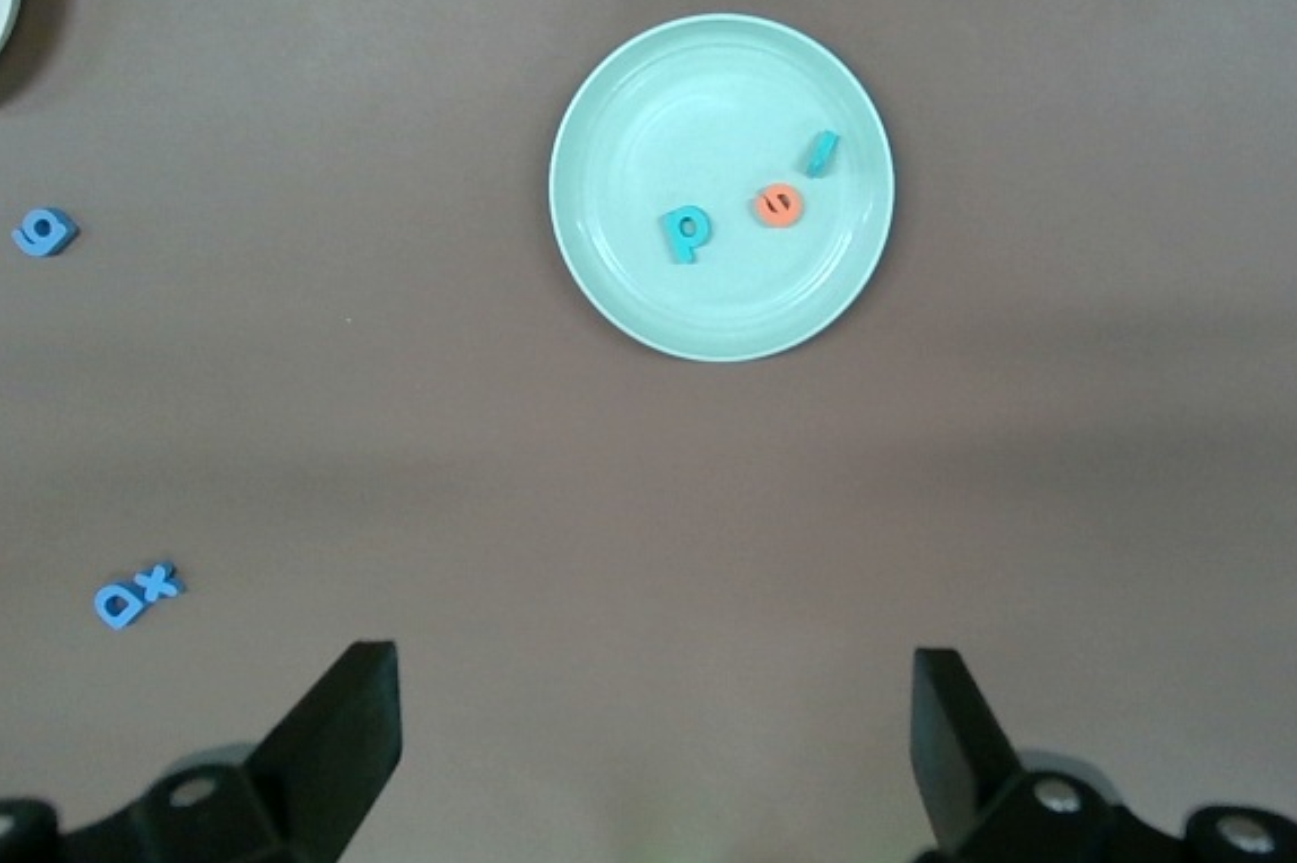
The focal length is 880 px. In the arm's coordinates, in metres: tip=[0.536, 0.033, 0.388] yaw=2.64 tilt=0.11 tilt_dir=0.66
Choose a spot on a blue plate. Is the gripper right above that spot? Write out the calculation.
Blue plate: pixel (708, 109)
Going straight down, the gripper lands at: (725, 311)
Offset right in the image ≈ -0.009 m
Offset up in the image ≈ 0.120 m
Image right, in the arm's axes = (cos(yaw), sin(yaw)) = (cos(2.64), sin(2.64)) = (-0.877, 0.481)
Image up, in the arm's axes = (-sin(yaw), cos(yaw)) = (-0.481, -0.877)
Move = offset right · image right + offset up · image up = -0.009 · (-0.877, 0.481) + 0.120 · (-0.481, -0.877) = (-0.050, -0.110) m
Target = tip + move = (0.536, 0.033) + (-0.050, -0.110) = (0.486, -0.077) m
Distance to move = √((-0.050)² + (-0.110)²) = 0.121 m
Lined up (within 0.02 m)? 0.121 ≥ 0.02, so no
